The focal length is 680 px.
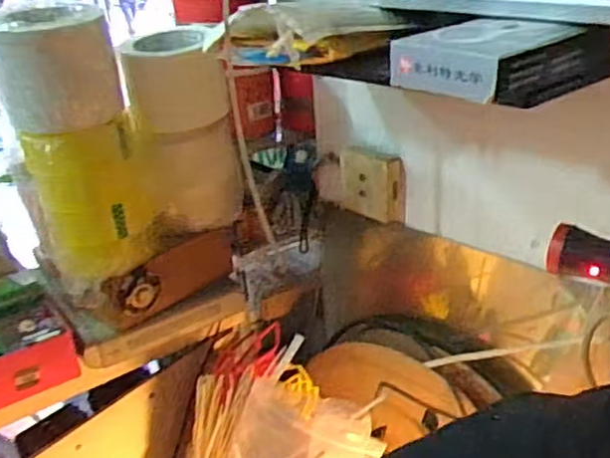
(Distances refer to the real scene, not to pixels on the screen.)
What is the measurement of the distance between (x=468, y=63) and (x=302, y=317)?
2.273 ft

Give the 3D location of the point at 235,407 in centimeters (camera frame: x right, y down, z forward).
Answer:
(-8.7, 22.3, 85.9)

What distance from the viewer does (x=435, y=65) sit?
50.9cm

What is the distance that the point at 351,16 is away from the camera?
25.04 inches

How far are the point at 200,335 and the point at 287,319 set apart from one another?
0.635 ft

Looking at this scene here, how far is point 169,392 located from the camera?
924 millimetres

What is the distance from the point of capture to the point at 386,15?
0.659 m

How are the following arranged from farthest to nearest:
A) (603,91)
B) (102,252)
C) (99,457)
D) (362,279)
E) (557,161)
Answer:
(362,279) → (99,457) → (102,252) → (557,161) → (603,91)

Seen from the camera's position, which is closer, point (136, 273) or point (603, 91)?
point (603, 91)

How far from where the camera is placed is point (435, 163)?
31.55 inches

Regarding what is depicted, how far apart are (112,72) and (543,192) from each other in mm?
486

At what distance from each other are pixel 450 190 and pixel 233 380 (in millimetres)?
359

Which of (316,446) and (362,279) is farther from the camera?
(362,279)

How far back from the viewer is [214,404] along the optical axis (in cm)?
85.6

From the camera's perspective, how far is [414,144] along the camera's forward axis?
813 millimetres

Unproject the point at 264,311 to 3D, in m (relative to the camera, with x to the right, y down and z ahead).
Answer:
(-0.064, 0.130, 1.087)

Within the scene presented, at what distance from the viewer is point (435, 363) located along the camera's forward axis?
848 millimetres

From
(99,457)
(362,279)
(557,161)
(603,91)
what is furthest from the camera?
(362,279)

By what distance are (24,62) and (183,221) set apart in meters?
0.251

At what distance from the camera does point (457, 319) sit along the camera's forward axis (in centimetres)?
113.5

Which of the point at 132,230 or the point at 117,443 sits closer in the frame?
the point at 132,230

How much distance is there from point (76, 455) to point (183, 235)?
0.961 ft

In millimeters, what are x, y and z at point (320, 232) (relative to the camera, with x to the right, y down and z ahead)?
(25, 5, 1044)
